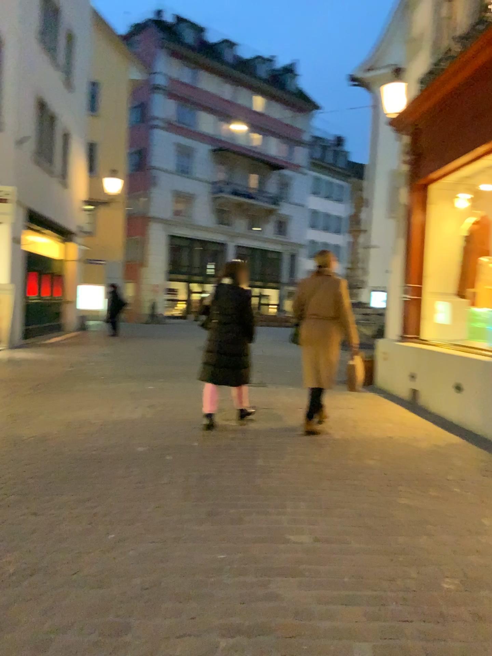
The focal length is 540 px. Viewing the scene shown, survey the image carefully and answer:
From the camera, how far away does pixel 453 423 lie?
16.2 ft

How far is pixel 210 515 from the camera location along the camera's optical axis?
3041mm

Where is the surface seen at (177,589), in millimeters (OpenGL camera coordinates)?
(-284, -1120, -2271)

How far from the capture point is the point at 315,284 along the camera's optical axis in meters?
4.97

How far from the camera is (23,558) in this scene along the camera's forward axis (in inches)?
99.3

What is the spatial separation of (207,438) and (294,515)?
1790 millimetres

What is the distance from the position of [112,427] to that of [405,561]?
3131 mm

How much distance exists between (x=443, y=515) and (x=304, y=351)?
2.16 metres

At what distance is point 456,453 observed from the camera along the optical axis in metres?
4.23

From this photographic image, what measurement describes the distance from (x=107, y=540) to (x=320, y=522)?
1113 millimetres

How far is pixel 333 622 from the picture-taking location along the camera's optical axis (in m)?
2.04

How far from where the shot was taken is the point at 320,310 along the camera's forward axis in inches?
193

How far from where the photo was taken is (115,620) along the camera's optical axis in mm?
2064

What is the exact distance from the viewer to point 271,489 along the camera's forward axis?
11.3 ft

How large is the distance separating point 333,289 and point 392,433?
139 centimetres

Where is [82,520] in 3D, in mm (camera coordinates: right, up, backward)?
(-887, -1084, -2961)

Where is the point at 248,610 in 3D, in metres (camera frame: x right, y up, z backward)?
(0.01, -1.13, -2.12)
